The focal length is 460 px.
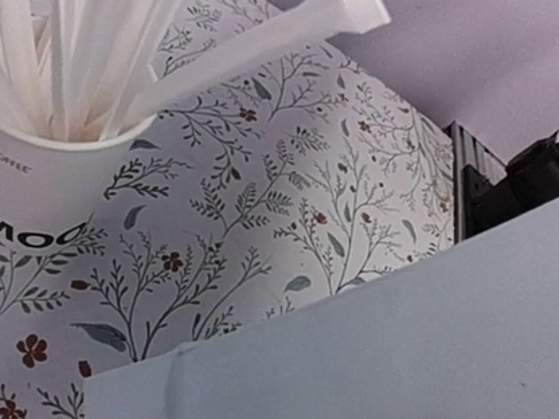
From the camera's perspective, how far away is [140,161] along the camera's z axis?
31.2 centimetres

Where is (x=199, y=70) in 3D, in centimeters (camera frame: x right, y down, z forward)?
(-2.6, -4.6, 14.3)

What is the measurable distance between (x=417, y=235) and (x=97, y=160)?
0.346 m

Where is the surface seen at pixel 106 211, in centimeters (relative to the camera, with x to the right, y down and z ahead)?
(-10.9, 0.1, 27.5)

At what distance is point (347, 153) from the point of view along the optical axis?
1.504 ft

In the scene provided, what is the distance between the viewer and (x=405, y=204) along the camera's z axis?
46.3cm

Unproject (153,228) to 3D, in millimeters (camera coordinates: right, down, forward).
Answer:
(-81, 12, 286)

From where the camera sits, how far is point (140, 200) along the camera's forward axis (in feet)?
0.963

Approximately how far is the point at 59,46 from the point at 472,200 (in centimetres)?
52.4

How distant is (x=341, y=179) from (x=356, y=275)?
10.3cm

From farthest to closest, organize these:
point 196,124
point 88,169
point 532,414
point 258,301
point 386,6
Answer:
1. point 386,6
2. point 196,124
3. point 258,301
4. point 88,169
5. point 532,414

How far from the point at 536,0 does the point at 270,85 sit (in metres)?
0.423

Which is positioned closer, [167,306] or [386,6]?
[167,306]

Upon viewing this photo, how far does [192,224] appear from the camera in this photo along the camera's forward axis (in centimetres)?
30.6

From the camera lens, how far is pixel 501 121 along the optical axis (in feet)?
2.230

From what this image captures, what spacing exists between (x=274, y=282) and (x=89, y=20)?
0.238m

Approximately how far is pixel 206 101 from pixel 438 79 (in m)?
0.427

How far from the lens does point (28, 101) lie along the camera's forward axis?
0.148 m

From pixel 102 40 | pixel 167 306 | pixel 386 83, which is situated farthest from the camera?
pixel 386 83

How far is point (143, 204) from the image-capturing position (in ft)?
0.962

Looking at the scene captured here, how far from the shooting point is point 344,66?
585mm

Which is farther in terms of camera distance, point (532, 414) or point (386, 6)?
point (386, 6)

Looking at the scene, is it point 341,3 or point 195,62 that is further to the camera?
point 195,62
